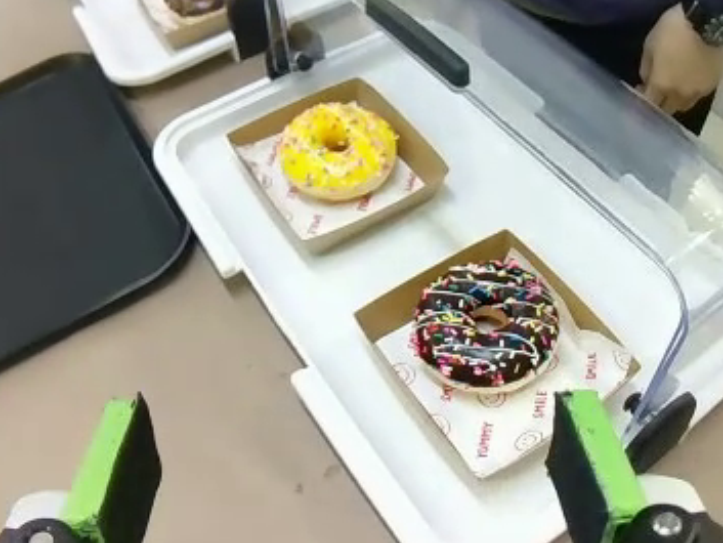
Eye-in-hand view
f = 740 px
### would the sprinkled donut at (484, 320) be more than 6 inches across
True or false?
false

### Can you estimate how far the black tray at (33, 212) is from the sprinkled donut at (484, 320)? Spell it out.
sixteen inches

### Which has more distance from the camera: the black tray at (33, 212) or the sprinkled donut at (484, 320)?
the black tray

